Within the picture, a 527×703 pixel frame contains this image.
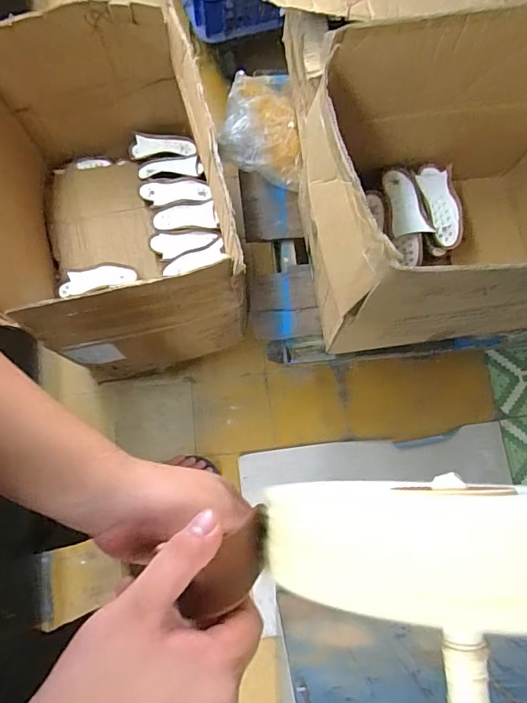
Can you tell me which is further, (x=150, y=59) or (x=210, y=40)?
(x=210, y=40)

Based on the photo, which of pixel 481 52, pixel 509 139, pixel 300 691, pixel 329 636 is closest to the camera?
pixel 300 691

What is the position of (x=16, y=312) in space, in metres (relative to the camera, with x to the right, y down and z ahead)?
(-0.418, -0.067, 0.802)

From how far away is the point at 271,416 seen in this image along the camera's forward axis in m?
1.275

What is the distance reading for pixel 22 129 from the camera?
117.7cm

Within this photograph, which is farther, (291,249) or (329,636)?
(291,249)

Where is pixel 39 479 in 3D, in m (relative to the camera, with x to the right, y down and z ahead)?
(-0.154, 0.087, 0.325)

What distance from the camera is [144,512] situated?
332mm

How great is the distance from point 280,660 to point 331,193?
109.5 centimetres

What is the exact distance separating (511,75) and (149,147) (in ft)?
3.021

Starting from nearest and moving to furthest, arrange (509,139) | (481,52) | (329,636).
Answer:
1. (481,52)
2. (329,636)
3. (509,139)

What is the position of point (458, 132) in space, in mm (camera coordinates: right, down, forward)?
(385, -433, 937)

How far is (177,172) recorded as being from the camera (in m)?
1.316

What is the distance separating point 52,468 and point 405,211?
858 mm

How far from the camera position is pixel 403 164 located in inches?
39.45

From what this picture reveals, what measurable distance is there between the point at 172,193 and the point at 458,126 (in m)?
0.734

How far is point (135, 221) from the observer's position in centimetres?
130.4

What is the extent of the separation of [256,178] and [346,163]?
468 mm

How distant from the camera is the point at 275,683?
1.149 metres

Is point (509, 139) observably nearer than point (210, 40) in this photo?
Yes

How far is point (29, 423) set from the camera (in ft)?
1.064

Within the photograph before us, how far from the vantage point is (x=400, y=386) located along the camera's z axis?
4.502ft

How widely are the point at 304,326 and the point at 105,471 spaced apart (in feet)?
2.418
